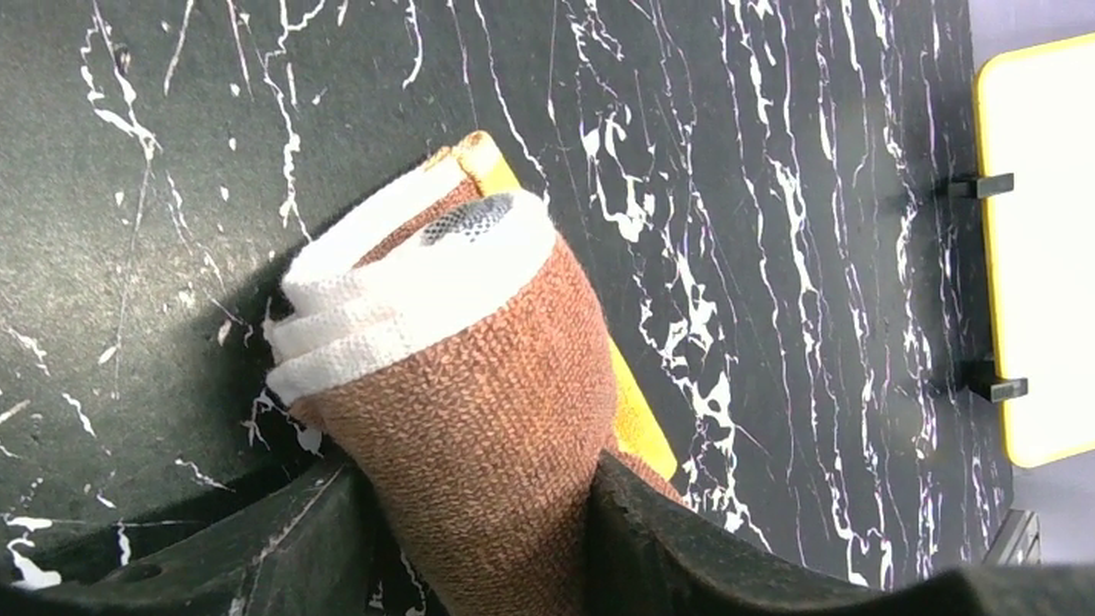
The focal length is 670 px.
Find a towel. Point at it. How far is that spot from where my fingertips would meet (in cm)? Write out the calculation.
Where the fingertips would meet: at (472, 458), depth ≈ 14.9 cm
Towel: at (441, 344), depth ≈ 10.0 cm
Forward = object depth - fingertip depth = 10.0 - 14.9 = -4.9 cm
Right of the fingertips ≈ -0.4 cm
Down from the fingertips ≈ -2.3 cm
Straight-line distance = √(forward² + right² + down²) = √((-4.9)² + (-0.4)² + (-2.3)²) = 5.4 cm
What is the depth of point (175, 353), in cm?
12.5
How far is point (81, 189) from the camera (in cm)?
11.6
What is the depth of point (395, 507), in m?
0.12
